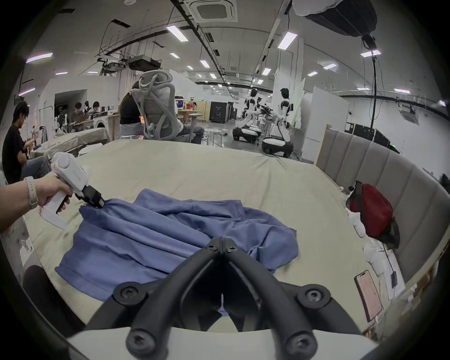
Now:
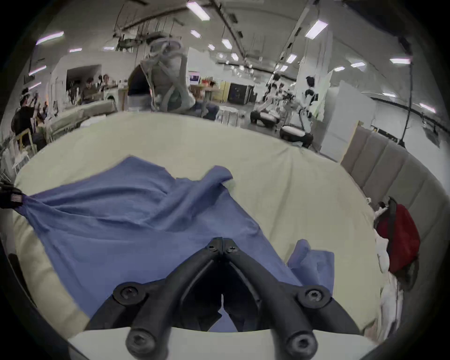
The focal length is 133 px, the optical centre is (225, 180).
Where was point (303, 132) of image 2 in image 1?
[283, 142]
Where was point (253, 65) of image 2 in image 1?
[231, 81]
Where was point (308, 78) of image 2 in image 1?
[282, 90]
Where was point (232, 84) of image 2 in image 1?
[212, 103]
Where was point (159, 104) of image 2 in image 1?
[152, 133]
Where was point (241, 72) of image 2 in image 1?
[220, 89]
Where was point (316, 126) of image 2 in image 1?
[295, 134]
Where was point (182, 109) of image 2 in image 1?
[173, 135]
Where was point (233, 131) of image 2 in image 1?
[220, 152]
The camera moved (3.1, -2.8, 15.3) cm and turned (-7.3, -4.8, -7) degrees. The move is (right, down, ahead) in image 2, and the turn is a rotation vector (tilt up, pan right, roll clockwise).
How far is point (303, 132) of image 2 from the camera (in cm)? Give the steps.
Same point in image 1: (283, 142)
Lens distortion: too large to triangulate
Estimated depth: about 226.0 cm
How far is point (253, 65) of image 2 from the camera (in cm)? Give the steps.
Same point in image 1: (231, 81)
Lens distortion: too large to triangulate
Estimated depth: about 499.7 cm
